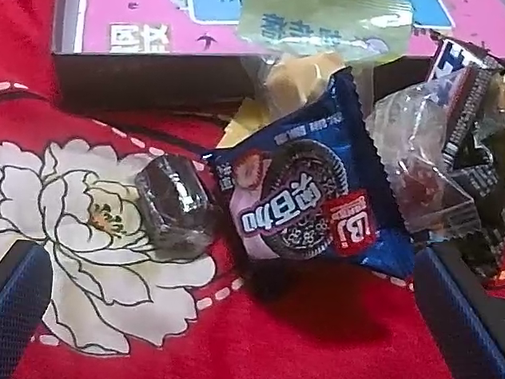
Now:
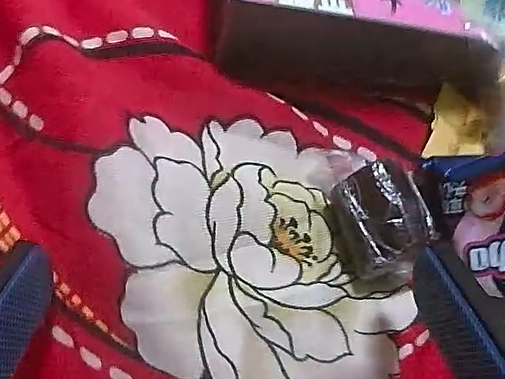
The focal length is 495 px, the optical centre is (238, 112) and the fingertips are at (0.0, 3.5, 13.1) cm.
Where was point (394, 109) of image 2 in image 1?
[196, 121]
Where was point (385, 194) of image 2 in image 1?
[167, 179]
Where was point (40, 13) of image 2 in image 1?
out of view
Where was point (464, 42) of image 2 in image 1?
[239, 59]
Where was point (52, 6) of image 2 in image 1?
out of view
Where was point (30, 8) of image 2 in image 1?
out of view
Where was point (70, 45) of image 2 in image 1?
out of view
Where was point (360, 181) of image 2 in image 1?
[149, 171]
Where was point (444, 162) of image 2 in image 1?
[223, 152]
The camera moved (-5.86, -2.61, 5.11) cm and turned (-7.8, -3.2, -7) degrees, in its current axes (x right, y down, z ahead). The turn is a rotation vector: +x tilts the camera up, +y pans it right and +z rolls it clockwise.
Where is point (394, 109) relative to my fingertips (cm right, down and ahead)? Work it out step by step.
Match in image 1: (196, 121)
Lens distortion: small
Without the rotation = (196, 121) rotated by (7.8, 3.2, 7) degrees = (227, 50)
Shift in x = 227 - 394 = -167 px
Pixels from centre = 227 - 238 = -11 px
Depth = (focal length * move right - pixels from centre * move ahead) / shift = (495 * (-5.86) - (-11) * 5.11) / (-167) = (-2900.7 - (-56.21)) / (-167) = -2844.49 / (-167) = 17.0 cm
Right of the camera ~ 5.6 cm
Down from the camera ~ -0.1 cm
From the fingertips = (right, down, depth) - fingertips = (5.6, -0.1, 17.0) - (0.0, 3.5, 13.1) = (5.6, -3.6, 3.9) cm
Is that point where the fingertips would close? no
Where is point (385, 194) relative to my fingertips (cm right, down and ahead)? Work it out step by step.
Match in image 1: (167, 179)
Lens distortion: small
Without the rotation = (167, 179) rotated by (7.8, 3.2, 7) degrees = (192, 104)
Shift in x = 192 - 385 = -193 px
Pixels from centre = 192 - 238 = -46 px
Depth = (focal length * move right - pixels from centre * move ahead) / shift = (495 * (-5.86) - (-46) * 5.11) / (-193) = (-2900.7 - (-235.06)) / (-193) = -2665.64 / (-193) = 13.8 cm
Right of the camera ~ 4.3 cm
Down from the camera ~ 2.4 cm
From the fingertips = (right, down, depth) - fingertips = (4.3, 2.4, 13.8) - (0.0, 3.5, 13.1) = (4.3, -1.1, 0.7) cm
Is that point where the fingertips would close? maybe
